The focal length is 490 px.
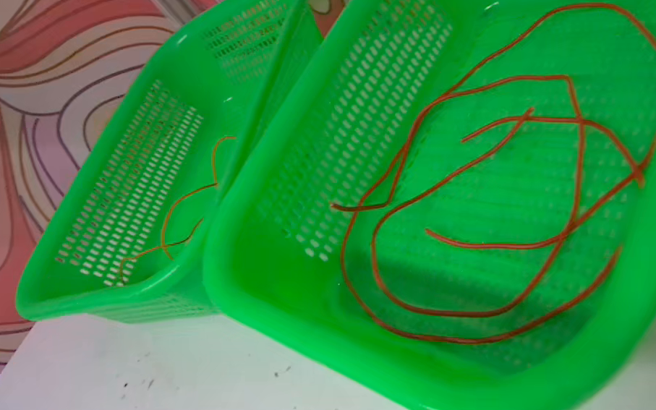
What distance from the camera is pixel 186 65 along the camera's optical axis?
2.152 feet

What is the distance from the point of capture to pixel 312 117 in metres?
0.374

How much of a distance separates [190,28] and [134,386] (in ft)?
1.316

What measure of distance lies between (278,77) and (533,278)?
262 mm

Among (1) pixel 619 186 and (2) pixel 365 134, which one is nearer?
(1) pixel 619 186

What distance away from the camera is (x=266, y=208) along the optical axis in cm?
35.0

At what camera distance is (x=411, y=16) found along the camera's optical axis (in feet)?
1.401

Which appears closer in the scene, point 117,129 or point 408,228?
point 408,228

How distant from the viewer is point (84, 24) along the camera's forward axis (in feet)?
2.426

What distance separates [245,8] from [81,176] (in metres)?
0.250

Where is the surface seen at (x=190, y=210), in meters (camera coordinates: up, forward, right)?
(-0.007, 0.573, -0.151)

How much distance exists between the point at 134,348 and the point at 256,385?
18.6 cm

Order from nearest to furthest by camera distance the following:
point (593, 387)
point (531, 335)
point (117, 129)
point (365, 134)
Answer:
point (593, 387), point (531, 335), point (365, 134), point (117, 129)

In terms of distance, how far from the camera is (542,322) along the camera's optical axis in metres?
0.261

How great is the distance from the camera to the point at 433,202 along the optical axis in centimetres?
36.3

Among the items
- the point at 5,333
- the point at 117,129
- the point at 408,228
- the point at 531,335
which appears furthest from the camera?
the point at 5,333

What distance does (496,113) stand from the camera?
1.232 feet

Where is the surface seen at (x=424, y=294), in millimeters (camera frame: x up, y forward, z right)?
(-57, 321, 66)

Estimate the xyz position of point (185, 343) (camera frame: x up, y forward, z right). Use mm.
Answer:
(-119, 454, -127)

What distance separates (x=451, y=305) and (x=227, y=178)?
180mm

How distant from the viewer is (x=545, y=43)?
0.384 metres

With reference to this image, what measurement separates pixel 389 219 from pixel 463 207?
0.062m

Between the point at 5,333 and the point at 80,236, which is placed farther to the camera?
the point at 5,333
